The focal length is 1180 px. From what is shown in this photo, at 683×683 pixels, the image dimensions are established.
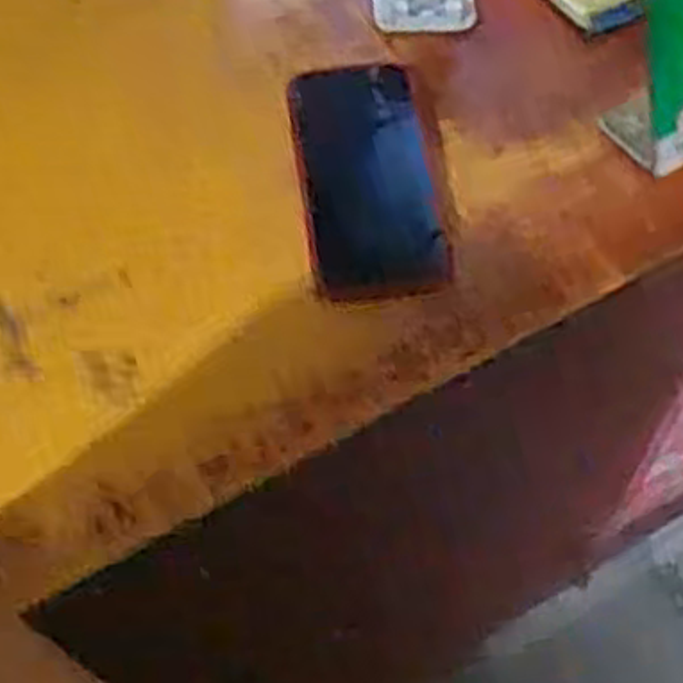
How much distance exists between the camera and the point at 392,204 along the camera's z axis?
0.73 meters

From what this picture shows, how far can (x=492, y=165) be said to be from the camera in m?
0.73

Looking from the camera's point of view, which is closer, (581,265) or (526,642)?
(581,265)

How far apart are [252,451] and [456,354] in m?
0.12

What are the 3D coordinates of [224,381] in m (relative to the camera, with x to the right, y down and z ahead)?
(-0.063, 0.021, 0.640)

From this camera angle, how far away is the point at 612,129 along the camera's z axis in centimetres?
72.8

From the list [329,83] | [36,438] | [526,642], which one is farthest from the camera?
[526,642]

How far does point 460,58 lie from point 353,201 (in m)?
0.13

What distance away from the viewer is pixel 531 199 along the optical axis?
2.349ft

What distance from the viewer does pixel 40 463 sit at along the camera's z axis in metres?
0.61

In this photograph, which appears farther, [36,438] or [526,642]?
[526,642]

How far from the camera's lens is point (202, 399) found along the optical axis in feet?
2.08

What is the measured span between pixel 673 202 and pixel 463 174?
0.13m

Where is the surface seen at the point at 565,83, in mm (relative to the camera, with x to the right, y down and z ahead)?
(145, -167, 753)

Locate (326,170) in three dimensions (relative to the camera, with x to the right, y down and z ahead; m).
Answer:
(-0.009, -0.108, 0.743)

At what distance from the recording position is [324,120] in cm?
74.7

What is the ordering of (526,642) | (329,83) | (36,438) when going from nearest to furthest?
(36,438), (329,83), (526,642)

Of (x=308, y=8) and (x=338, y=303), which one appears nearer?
(x=338, y=303)

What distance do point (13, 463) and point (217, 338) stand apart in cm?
12.4

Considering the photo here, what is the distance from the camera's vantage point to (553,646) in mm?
1356

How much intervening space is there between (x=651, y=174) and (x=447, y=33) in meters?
0.16

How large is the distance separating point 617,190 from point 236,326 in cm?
24.9

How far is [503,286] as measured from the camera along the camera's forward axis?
26.58 inches
